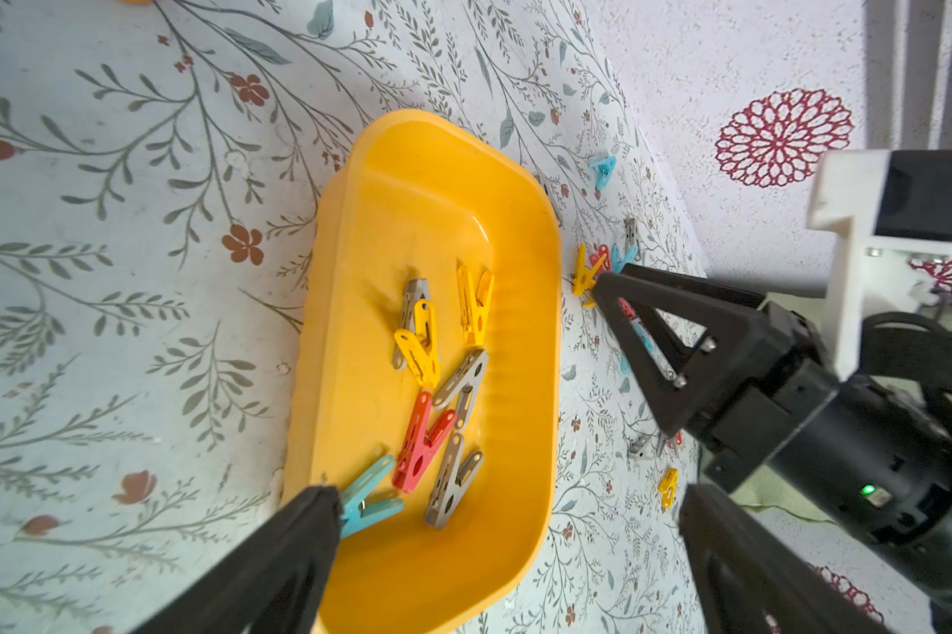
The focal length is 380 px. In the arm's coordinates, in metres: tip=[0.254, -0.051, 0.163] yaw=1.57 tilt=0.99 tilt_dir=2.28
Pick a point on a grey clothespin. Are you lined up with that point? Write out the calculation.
Grey clothespin: at (453, 478)
Spot straight below the gripper: (287, 416)
Gap right in the picture ≈ 0.097 m
Gap up in the picture ≈ -0.052 m
Picture right, in the arm's axes = (cos(yaw), sin(yaw)) = (cos(1.57), sin(1.57)) = (0.001, 1.000)
Picture up, in the arm's axes = (-sin(yaw), cos(yaw)) = (-1.000, 0.001)
Move = gap right · picture right + gap up · picture up = 0.097 · (0.001, 1.000) + (-0.052) · (-1.000, 0.001) = (0.052, 0.097) m
Goal = tip + move = (0.254, -0.051) + (0.052, 0.097) = (0.306, 0.046) m
Distance to move = √(0.052² + 0.097²) = 0.110 m
Lined up (within 0.02 m)? 0.110 ≥ 0.02, so no
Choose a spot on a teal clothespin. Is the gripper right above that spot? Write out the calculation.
Teal clothespin: at (362, 516)
Spot straight below the gripper: (287, 416)
Gap right in the picture ≈ 0.035 m
Gap up in the picture ≈ -0.055 m
Picture right, in the arm's axes = (cos(yaw), sin(yaw)) = (cos(1.57), sin(1.57)) = (0.001, 1.000)
Picture up, in the arm's axes = (-sin(yaw), cos(yaw)) = (-1.000, 0.001)
Move = gap right · picture right + gap up · picture up = 0.035 · (0.001, 1.000) + (-0.055) · (-1.000, 0.001) = (0.055, 0.035) m
Goal = tip + move = (0.254, -0.051) + (0.055, 0.035) = (0.309, -0.016) m
Distance to move = √(0.055² + 0.035²) = 0.065 m
Lined up (within 0.02 m)? 0.065 ≥ 0.02, so no
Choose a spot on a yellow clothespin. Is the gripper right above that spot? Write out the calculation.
Yellow clothespin: at (416, 343)
Spot straight below the gripper: (287, 416)
Gap right in the picture ≈ 0.052 m
Gap up in the picture ≈ 0.035 m
Picture right, in the arm's axes = (cos(yaw), sin(yaw)) = (cos(1.57), sin(1.57)) = (0.001, 1.000)
Picture up, in the arm's axes = (-sin(yaw), cos(yaw)) = (-1.000, 0.001)
Move = gap right · picture right + gap up · picture up = 0.052 · (0.001, 1.000) + 0.035 · (-1.000, 0.001) = (-0.035, 0.052) m
Goal = tip + move = (0.254, -0.051) + (-0.035, 0.052) = (0.219, 0.001) m
Distance to move = √((-0.035)² + 0.052²) = 0.063 m
Lined up (within 0.02 m)? 0.063 ≥ 0.02, so no
